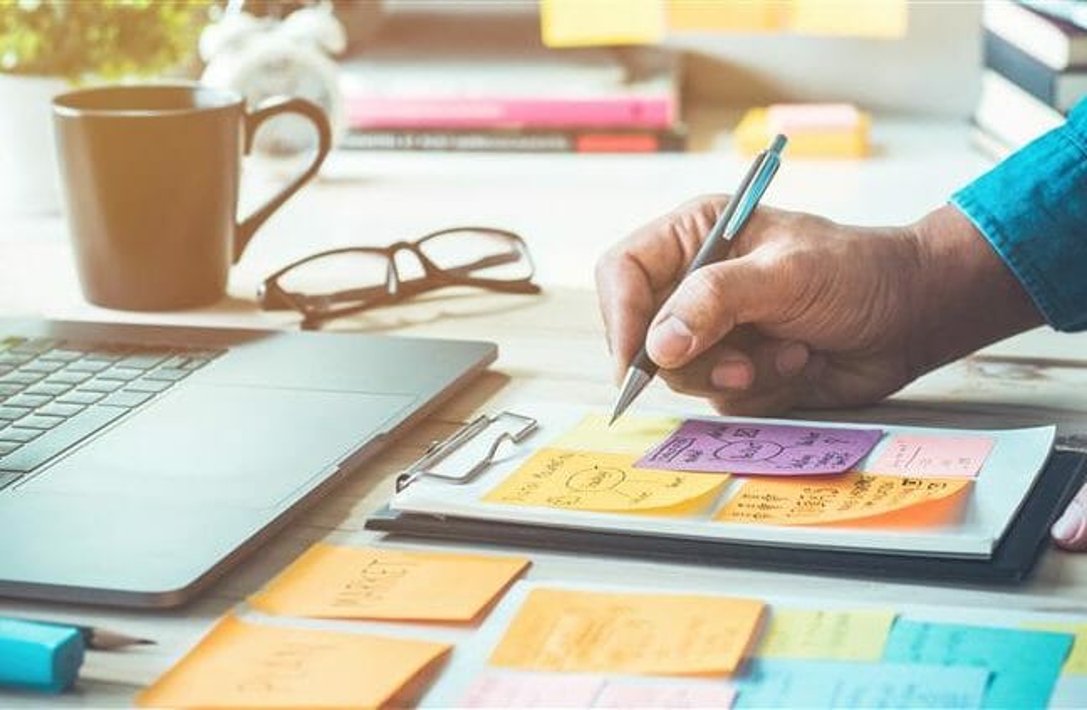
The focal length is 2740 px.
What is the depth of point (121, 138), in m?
1.256
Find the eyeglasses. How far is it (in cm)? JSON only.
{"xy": [398, 274], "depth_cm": 132.5}
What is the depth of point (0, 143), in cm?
151.0
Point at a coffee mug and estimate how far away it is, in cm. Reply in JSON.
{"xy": [161, 188], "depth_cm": 126.9}
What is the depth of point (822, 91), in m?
1.810
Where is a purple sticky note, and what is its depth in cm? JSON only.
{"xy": [760, 448], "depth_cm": 103.9}
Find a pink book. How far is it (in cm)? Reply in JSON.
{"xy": [512, 113], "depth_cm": 165.9}
